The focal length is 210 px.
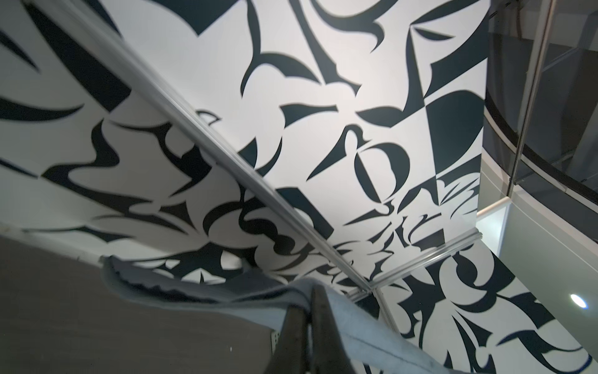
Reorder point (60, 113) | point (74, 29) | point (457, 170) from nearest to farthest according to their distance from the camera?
point (74, 29), point (60, 113), point (457, 170)

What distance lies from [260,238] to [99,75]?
47.3cm

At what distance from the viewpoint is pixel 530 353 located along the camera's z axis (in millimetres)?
641

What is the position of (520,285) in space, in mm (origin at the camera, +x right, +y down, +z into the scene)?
(755, 350, 734)

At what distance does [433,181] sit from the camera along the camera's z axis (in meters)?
0.616

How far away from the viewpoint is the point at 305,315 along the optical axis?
2.97 inches

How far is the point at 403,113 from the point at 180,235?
61.4 cm

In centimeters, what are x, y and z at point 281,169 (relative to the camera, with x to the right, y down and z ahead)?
(-5.8, -2.1, 48.8)

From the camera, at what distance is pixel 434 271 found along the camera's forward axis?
2.905ft

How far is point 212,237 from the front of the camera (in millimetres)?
578

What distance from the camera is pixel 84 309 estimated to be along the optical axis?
16.73 inches

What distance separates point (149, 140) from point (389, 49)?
0.468 metres

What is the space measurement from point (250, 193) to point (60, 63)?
358mm

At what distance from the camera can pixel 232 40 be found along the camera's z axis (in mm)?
324

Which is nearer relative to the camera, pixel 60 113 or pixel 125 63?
pixel 125 63

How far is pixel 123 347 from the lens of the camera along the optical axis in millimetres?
447

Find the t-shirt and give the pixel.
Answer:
(372,333)

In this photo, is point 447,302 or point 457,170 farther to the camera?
point 447,302
